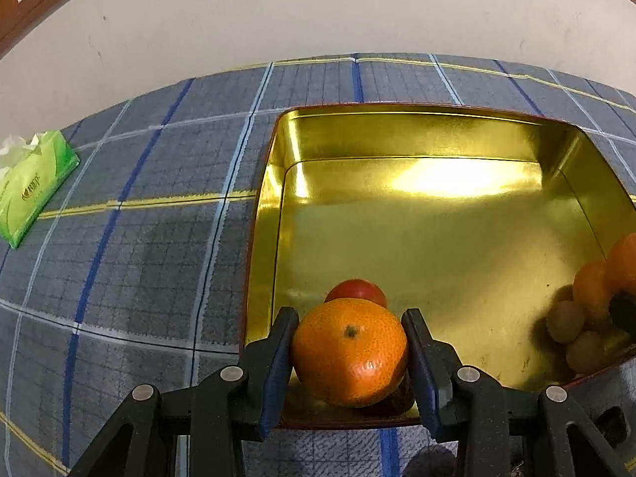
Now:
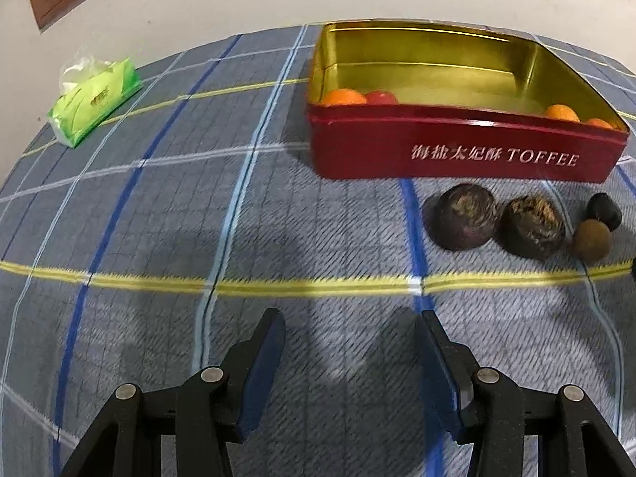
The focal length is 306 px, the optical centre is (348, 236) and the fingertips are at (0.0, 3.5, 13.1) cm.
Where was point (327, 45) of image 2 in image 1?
[288, 138]
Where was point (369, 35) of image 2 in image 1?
[344, 121]
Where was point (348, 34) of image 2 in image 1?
[316, 121]
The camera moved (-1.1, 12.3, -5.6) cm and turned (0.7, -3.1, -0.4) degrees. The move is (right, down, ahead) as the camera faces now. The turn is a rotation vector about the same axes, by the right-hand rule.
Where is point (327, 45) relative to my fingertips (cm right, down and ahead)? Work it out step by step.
In image 1: (288, 138)
Lens distortion: too large to triangulate
Estimated depth ≈ 25.5 cm
Right of the camera ≈ -2.0 cm
Down from the camera ≈ -18.5 cm
From the fingertips = (right, down, depth) − fingertips = (-2.0, -18.5, 25.5) − (0.0, 3.5, 13.1) = (-2.0, -22.0, 12.4) cm
Between the fingers? no
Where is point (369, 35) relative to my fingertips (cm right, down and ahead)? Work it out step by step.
In image 1: (344, 121)
Lens distortion: too large to triangulate
Estimated depth ≈ 25.4 cm
Right of the camera ≈ 2.0 cm
Down from the camera ≈ -19.8 cm
From the fingertips = (right, down, depth) − fingertips = (2.0, -19.8, 25.4) − (0.0, 3.5, 13.1) = (2.0, -23.3, 12.3) cm
Between the fingers? no
